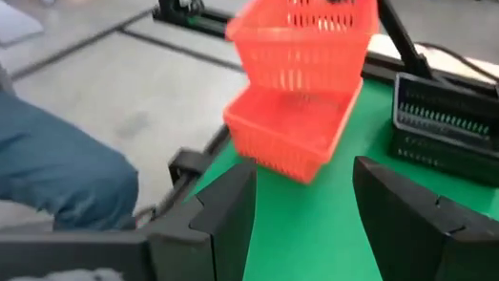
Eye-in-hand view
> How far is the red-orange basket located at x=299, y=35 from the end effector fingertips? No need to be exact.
16 centimetres
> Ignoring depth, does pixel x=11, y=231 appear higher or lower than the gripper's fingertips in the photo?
lower
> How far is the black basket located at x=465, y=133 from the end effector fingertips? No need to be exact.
37 centimetres
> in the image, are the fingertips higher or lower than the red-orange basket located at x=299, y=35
lower
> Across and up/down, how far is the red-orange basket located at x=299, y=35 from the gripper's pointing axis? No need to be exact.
1 centimetre to the right; 3 centimetres up
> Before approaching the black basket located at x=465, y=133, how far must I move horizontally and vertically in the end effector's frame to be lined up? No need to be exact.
24 centimetres right; 10 centimetres down
